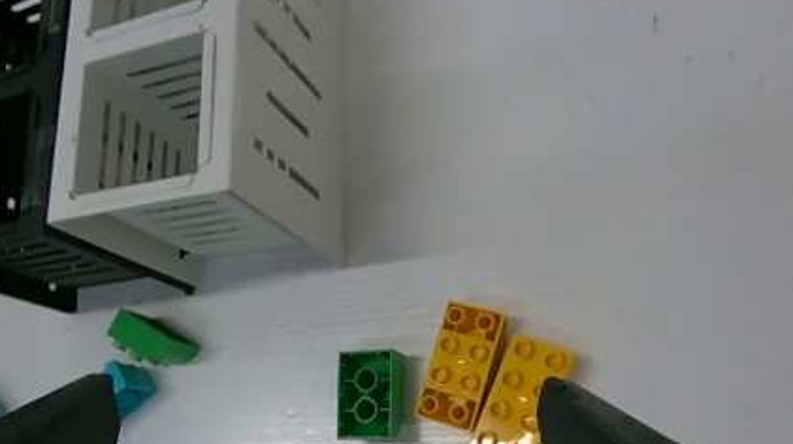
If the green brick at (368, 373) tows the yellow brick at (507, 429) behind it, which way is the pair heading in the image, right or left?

left

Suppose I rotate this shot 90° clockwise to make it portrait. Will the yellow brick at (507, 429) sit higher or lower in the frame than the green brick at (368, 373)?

lower

